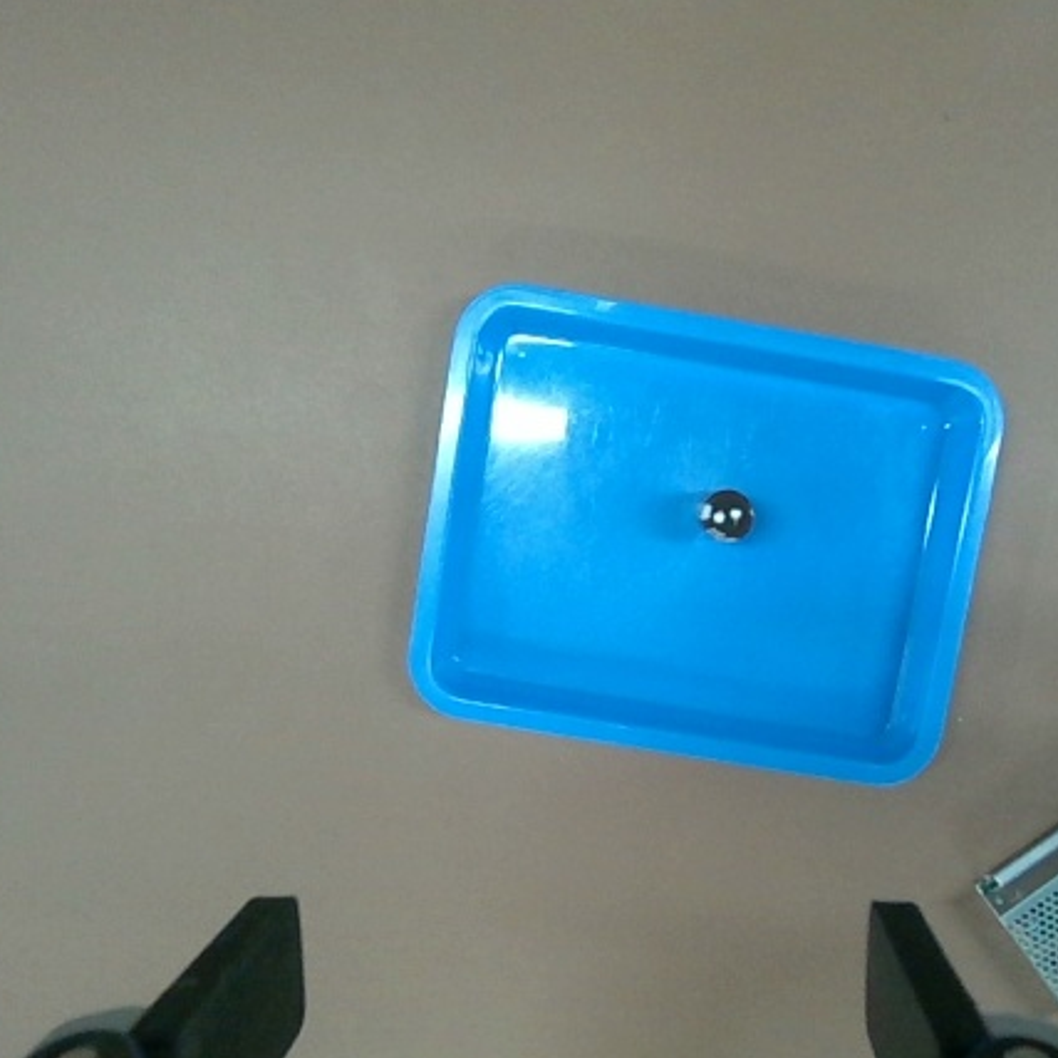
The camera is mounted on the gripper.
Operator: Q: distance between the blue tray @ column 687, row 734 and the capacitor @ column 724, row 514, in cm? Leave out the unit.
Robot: 14.1
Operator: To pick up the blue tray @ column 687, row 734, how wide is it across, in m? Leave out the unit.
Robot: 0.333
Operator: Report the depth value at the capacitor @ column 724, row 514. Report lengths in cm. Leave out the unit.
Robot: 55.6
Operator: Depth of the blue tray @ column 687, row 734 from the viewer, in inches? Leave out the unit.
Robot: 23.5
